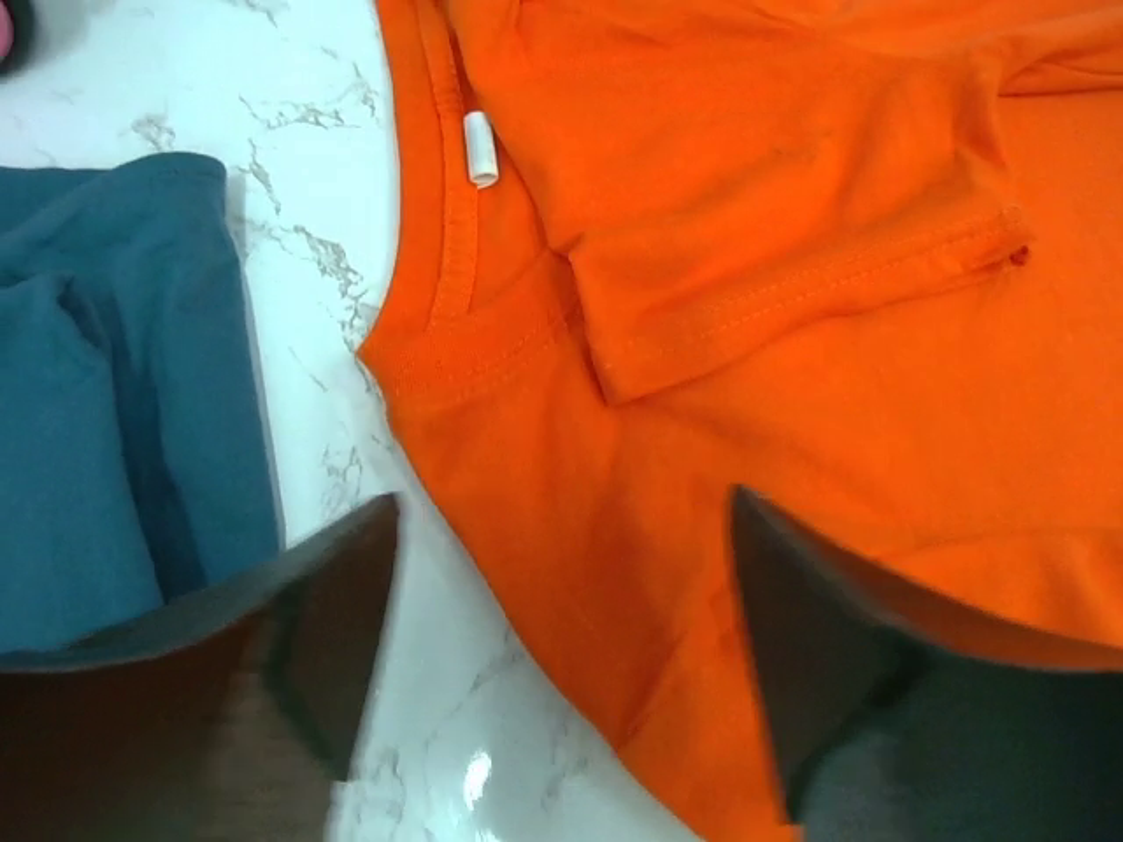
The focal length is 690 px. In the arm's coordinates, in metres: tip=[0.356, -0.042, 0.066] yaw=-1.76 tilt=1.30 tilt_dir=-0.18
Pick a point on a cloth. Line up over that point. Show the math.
Cloth: at (137, 486)
Where the gripper would land: (570, 562)
Error right in the image: about -0.120 m
Error up in the image: about 0.018 m
Image right, in the arm's axes = (cos(yaw), sin(yaw)) = (cos(-1.76), sin(-1.76)) = (-0.188, -0.982)
Image up, in the arm's axes = (-sin(yaw), cos(yaw)) = (0.982, -0.188)
Move = error right * image right + error up * image up = -0.120 * (-0.188, -0.982) + 0.018 * (0.982, -0.188) = (0.040, 0.114) m
Target = tip + move = (0.356, -0.042) + (0.040, 0.114) = (0.396, 0.072) m
Distance to move = sqrt(0.040^2 + 0.114^2) = 0.121 m
Lined up to begin with (within 0.02 m)? 0.121 >= 0.02, so no
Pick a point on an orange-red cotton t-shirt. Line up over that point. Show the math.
Orange-red cotton t-shirt: at (790, 249)
Where the gripper would land: (570, 562)
Error right in the image: about 0.075 m
Error up in the image: about 0.105 m
Image right, in the arm's axes = (cos(yaw), sin(yaw)) = (cos(-1.76), sin(-1.76)) = (-0.188, -0.982)
Image up, in the arm's axes = (-sin(yaw), cos(yaw)) = (0.982, -0.188)
Move = error right * image right + error up * image up = 0.075 * (-0.188, -0.982) + 0.105 * (0.982, -0.188) = (0.089, -0.093) m
Target = tip + move = (0.356, -0.042) + (0.089, -0.093) = (0.445, -0.135) m
Distance to move = sqrt(0.089^2 + (-0.093)^2) = 0.129 m
Lined up to begin with (within 0.02 m)? 0.129 >= 0.02, so no
